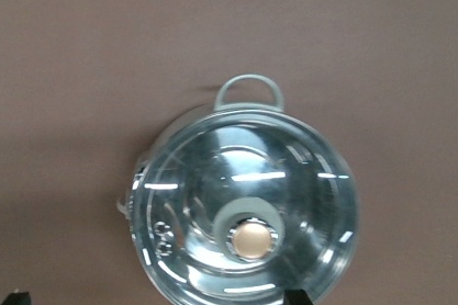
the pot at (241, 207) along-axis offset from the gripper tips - 25.3 centimeters
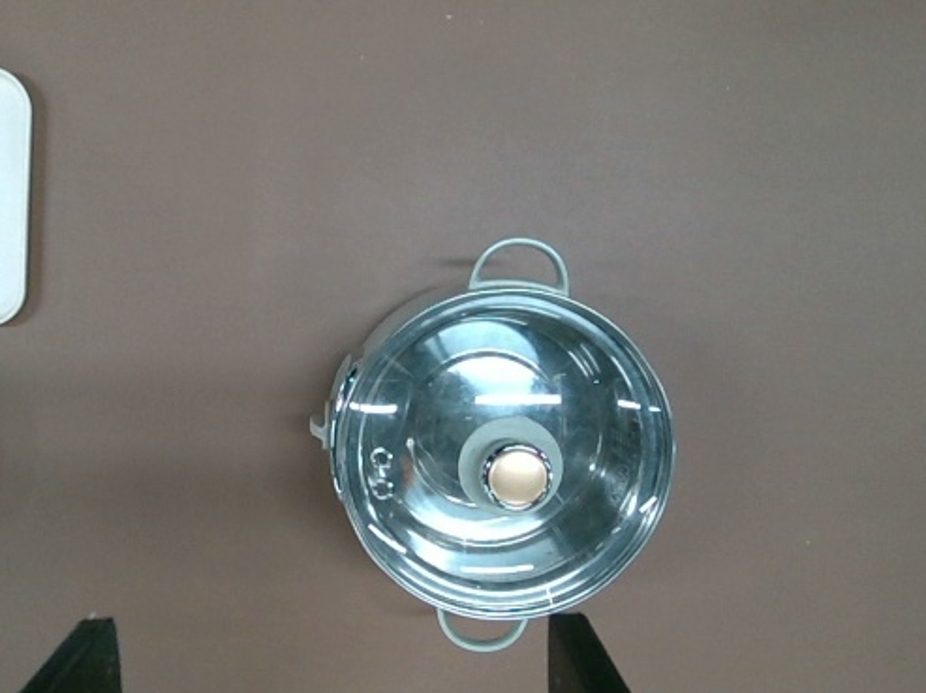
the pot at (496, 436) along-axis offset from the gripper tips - 31.9 centimeters
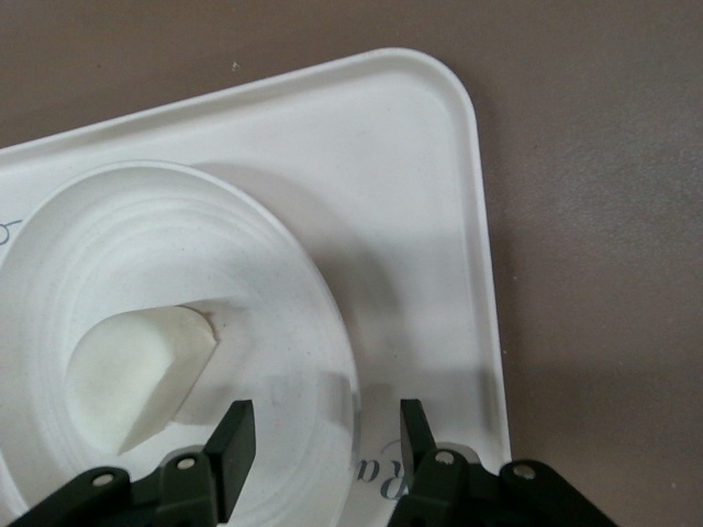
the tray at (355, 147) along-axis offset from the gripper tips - 2.3 centimeters
